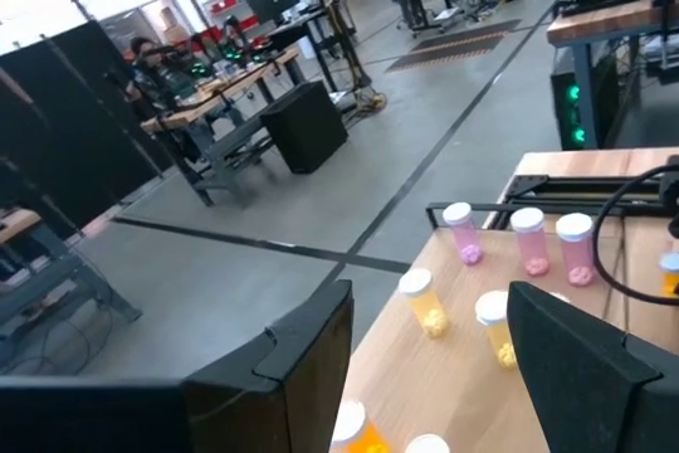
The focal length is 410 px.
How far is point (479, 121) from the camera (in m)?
2.890
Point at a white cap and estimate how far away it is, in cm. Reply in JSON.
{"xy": [572, 225], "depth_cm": 31.7}
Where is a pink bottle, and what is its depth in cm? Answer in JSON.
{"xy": [528, 218], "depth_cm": 34.1}
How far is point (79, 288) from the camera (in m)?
2.450
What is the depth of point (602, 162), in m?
0.688
